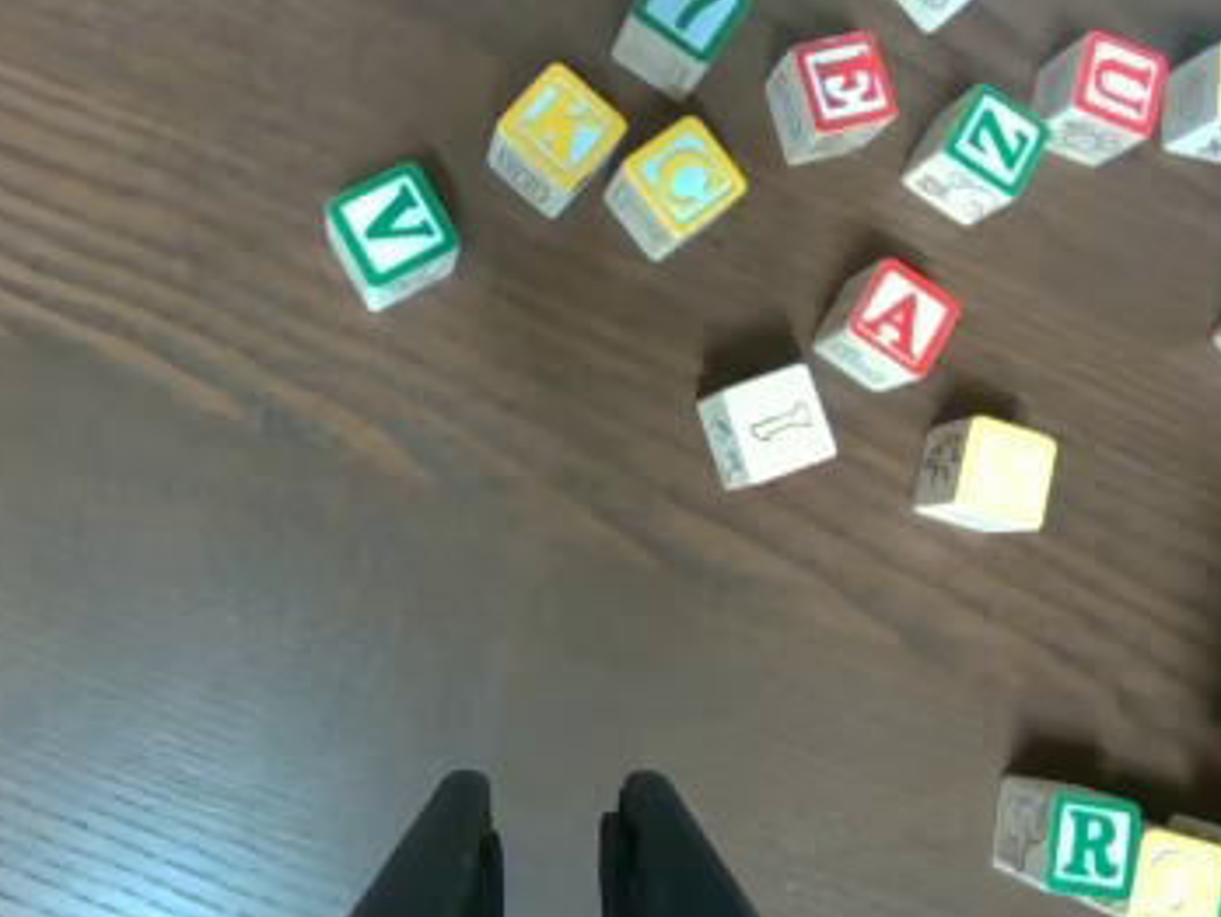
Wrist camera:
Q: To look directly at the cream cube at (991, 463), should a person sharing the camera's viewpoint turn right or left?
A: right
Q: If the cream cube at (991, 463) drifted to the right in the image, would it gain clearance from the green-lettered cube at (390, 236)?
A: yes
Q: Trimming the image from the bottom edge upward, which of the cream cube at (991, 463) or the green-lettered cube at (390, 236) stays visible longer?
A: the green-lettered cube
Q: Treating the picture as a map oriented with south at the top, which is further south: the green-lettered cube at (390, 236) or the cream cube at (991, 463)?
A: the green-lettered cube
